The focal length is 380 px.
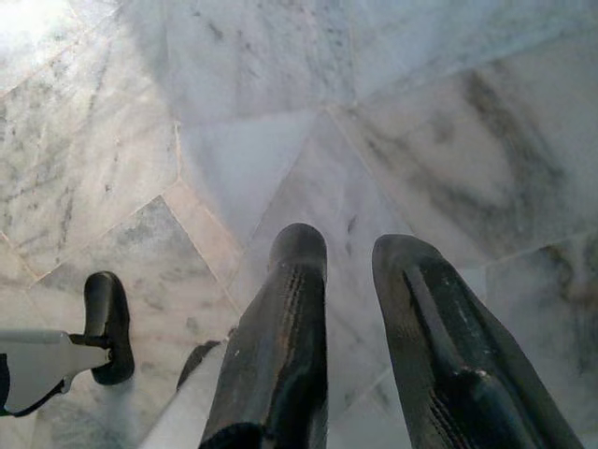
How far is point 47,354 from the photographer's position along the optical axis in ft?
1.513

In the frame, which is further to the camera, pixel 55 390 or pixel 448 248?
pixel 448 248

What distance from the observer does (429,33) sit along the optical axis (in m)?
0.625

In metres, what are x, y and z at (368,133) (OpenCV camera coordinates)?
(0.115, -0.149, 0.635)

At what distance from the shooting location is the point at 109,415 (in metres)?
0.672

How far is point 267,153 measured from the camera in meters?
0.646

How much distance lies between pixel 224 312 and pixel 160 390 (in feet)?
0.597

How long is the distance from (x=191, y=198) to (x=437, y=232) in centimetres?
42.5

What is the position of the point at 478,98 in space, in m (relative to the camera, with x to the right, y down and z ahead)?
(0.298, -0.206, 0.628)

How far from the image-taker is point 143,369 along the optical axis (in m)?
0.667

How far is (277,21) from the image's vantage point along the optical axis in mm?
640

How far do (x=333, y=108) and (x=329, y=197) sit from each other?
0.491ft

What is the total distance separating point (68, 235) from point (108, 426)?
1.140 feet

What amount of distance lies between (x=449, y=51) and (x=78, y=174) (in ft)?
2.219

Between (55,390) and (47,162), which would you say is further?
(47,162)

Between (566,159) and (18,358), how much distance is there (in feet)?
2.696

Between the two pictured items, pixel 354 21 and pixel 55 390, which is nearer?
pixel 55 390

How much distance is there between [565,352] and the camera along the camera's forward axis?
63.1 centimetres

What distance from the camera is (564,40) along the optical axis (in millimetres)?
618

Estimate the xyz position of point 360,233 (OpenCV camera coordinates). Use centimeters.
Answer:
(10.2, 1.9, 64.1)

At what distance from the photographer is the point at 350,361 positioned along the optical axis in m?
0.645
